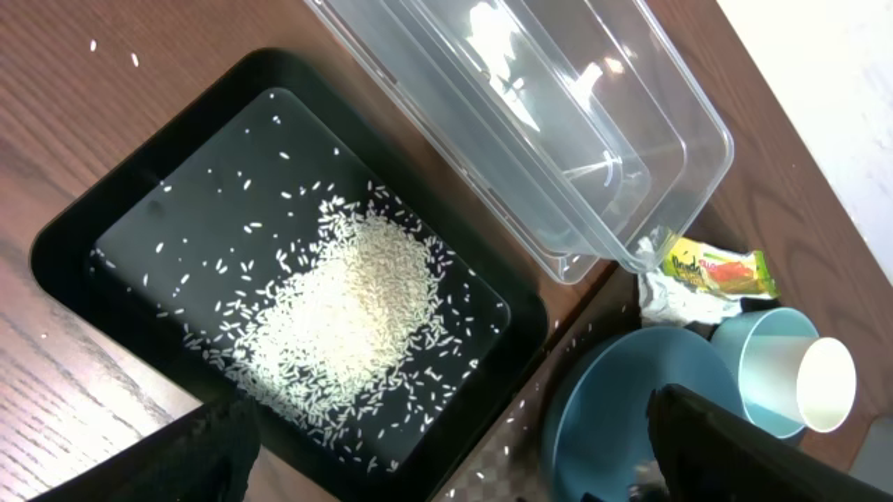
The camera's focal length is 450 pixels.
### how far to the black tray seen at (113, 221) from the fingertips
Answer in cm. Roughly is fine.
27

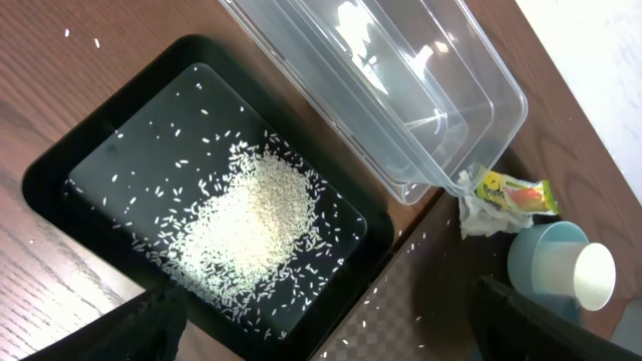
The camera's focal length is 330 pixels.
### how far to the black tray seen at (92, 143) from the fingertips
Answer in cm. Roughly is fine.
27

